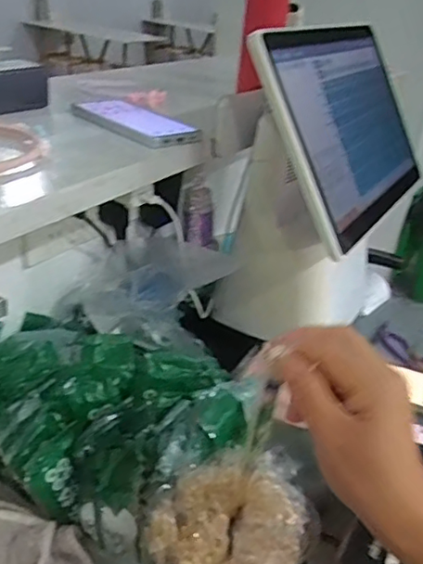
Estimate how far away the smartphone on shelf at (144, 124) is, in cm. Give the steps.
Edge pixels: (83, 102), (191, 143)
Physical size ≈ 14.0 cm
Size in pixels = √((191 - 83)² + (143 - 102)²) = 116 px
Focal length ≈ 590 px
Depth = focal length × physical size / size in pixels = 590 × 14.0 / 116 = 71.2 cm
